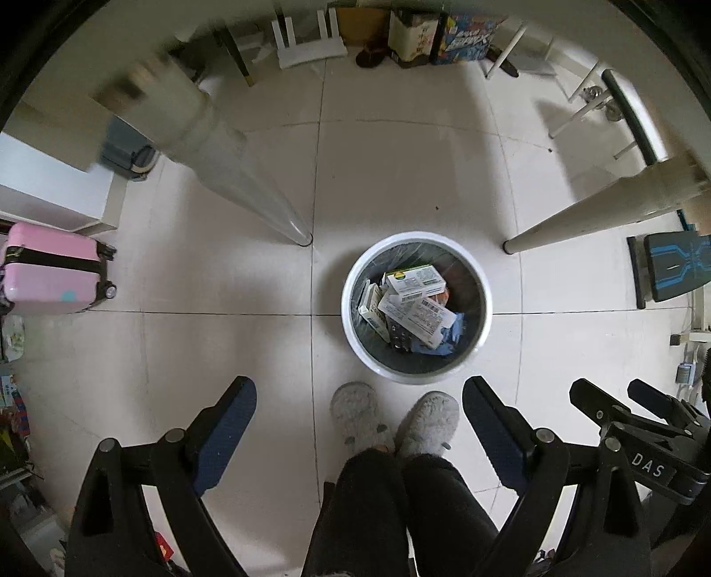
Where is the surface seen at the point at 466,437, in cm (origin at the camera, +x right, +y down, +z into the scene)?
(29.7, 37.5, 63.3)

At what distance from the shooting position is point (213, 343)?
660mm

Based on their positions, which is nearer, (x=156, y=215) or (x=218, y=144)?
(x=218, y=144)

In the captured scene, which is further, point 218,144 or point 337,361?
point 337,361

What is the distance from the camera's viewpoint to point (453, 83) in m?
0.672

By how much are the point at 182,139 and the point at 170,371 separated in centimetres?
74.3

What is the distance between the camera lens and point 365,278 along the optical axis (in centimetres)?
47.6

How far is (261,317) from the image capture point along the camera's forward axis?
65.9cm

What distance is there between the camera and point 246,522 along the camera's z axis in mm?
639

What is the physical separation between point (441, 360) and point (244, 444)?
586 millimetres

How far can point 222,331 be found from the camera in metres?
0.661

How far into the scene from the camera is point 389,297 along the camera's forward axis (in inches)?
19.03

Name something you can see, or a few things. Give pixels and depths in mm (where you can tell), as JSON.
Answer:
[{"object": "round white trash bin", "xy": [356, 266], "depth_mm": 429}, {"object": "pink suitcase", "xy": [49, 271]}]

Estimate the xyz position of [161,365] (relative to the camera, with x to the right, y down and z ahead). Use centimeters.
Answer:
(-59.8, 20.0, 66.4)

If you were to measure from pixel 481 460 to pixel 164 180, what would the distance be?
1.322 meters

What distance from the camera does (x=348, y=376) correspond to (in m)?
0.648

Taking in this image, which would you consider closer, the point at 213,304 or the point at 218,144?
the point at 218,144

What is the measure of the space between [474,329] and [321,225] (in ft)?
1.454
